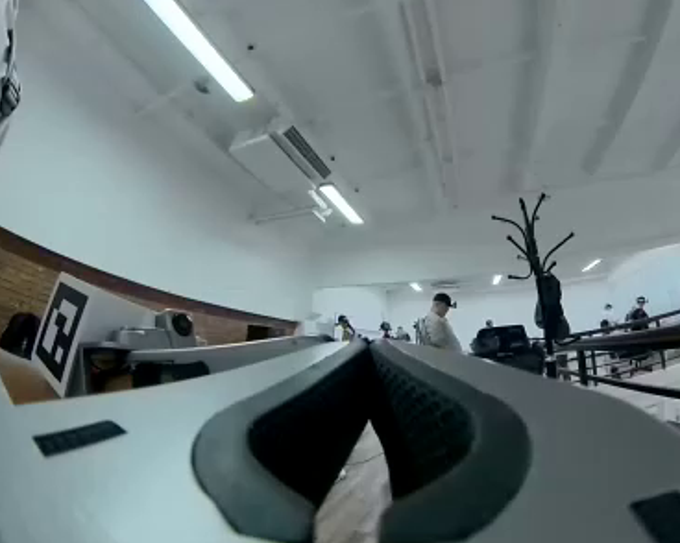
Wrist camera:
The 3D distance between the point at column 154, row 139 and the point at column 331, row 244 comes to 381 centimeters.
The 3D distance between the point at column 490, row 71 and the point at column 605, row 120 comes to 230 centimeters.
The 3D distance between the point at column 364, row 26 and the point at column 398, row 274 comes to 420 centimeters.
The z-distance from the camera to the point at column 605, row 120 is 277 centimeters.
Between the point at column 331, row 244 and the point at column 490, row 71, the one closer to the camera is the point at column 490, row 71.
